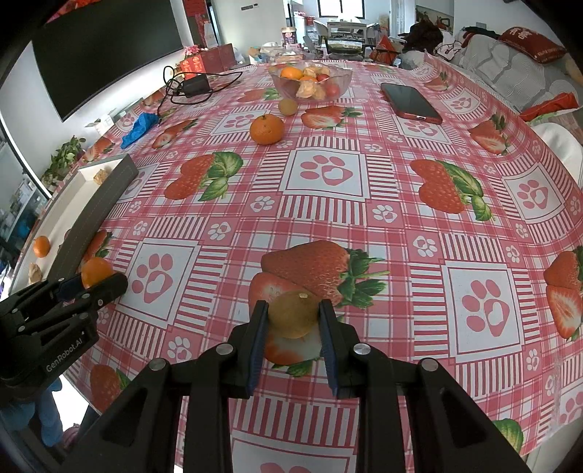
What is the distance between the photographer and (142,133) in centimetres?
33.0

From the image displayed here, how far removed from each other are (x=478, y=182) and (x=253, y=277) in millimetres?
241

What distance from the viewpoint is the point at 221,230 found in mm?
169

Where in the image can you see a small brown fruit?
(288, 106)

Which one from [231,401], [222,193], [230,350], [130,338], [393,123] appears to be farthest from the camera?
[393,123]

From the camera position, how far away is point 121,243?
7.04 inches

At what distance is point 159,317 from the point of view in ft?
0.439

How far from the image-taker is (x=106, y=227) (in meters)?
0.199

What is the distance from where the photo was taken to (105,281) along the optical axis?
12.6 cm

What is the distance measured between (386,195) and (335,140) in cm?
9.4

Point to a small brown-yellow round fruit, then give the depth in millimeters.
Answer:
[293, 314], 105 millimeters

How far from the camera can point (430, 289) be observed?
126mm

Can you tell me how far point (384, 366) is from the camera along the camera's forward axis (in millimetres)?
62

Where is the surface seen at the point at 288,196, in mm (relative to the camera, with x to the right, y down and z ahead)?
(-4, -42, 180)

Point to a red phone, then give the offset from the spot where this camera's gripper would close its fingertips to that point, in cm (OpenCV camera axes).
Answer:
(410, 101), offset (18.7, -27.5, 14.1)

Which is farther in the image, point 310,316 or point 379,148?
point 379,148

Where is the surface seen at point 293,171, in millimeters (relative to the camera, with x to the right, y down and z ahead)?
(0, -70, 197)

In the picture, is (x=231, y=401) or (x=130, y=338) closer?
(x=231, y=401)

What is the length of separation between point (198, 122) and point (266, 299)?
32.1 cm

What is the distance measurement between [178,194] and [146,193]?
5.4cm
